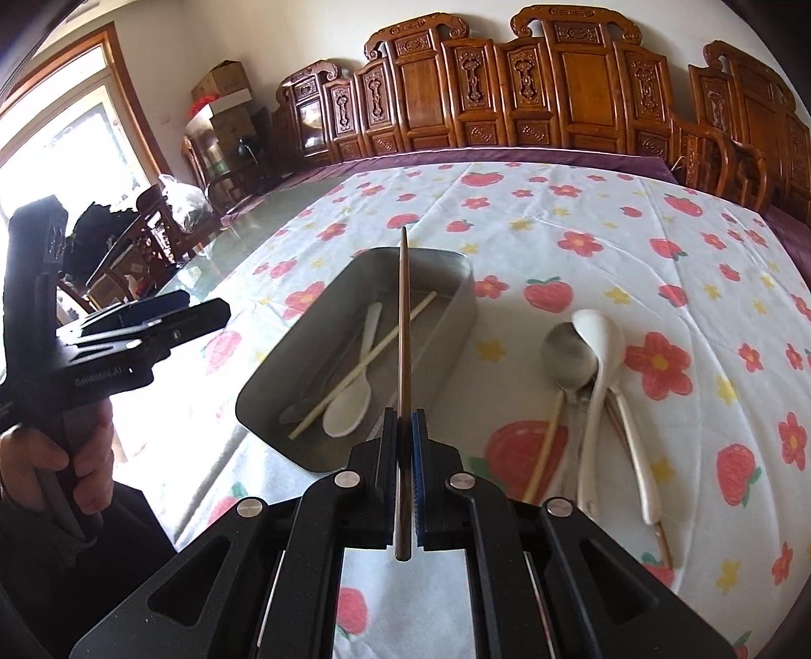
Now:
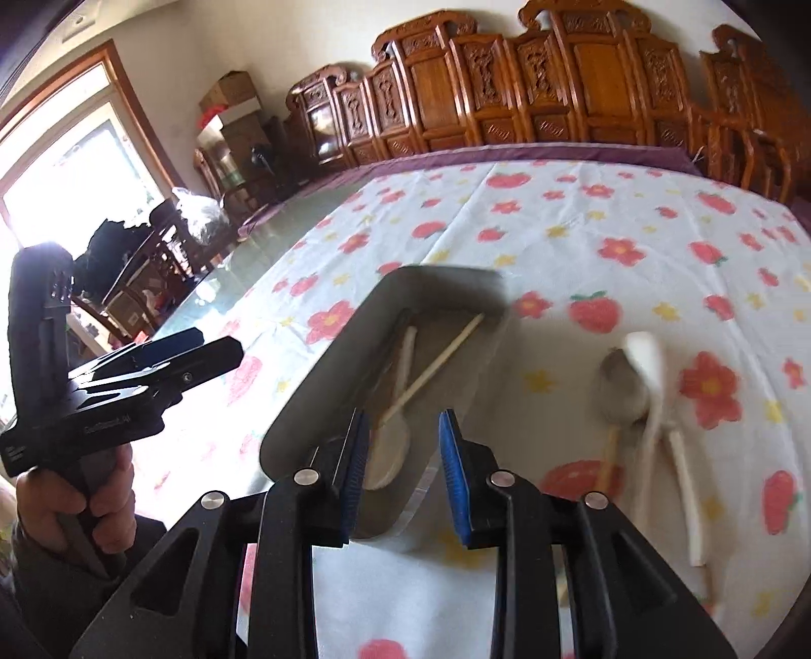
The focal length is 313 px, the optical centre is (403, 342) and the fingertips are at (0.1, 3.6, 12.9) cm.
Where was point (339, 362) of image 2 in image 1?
[310, 330]
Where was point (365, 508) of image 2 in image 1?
[323, 449]
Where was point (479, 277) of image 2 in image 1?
[439, 258]
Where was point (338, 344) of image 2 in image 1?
[311, 313]
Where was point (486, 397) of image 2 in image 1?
[442, 364]
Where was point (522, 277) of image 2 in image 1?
[484, 262]
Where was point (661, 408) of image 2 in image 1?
[606, 377]
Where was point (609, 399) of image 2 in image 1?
[556, 367]
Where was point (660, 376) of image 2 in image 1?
[605, 350]
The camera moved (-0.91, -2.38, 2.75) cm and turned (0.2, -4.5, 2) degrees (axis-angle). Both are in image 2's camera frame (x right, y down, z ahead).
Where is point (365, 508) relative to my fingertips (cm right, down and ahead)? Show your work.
Match in image 1: (323, 449)
Lens distortion: too large to triangulate
Depth ≈ 19.5 cm
Right of the camera ≈ -2.6 cm
Down from the camera ≈ 11.6 cm
Offset = (right, down, depth) − fingertips = (-2.6, 11.6, 19.5) − (0.1, 3.6, 12.9) = (-2.7, 8.0, 6.6) cm
Between the fingers? no
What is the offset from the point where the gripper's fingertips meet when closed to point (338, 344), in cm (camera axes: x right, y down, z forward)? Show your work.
Match in image 1: (311, 313)
Lens distortion: small
Without the rotation = (311, 313) rotated by (-0.2, 4.5, -2) degrees = (336, 317)
Parallax in y = 317 − 344 = -27 px
Pixels from centre = 317 − 342 = -25 px
Depth = (focal length × move down − pixels from centre × move ahead) / parallax = (313 × (-2.38) − (-25) × 2.75) / (-27) = (-744.94 − (-68.75)) / (-27) = -676.19 / (-27) = 25.0 cm
Right of the camera = (x − centre x) × depth / focal length = (338 − 403) × 25.0 / 313 = -5.2 cm
Down from the camera = (y − centre y) × depth / focal length = (344 − 342) × 25.0 / 313 = 0.2 cm
Offset = (right, down, depth) − fingertips = (-5.2, 0.2, 25.0) − (0.1, 3.6, 12.9) = (-5.3, -3.4, 12.1) cm
Between the fingers? no
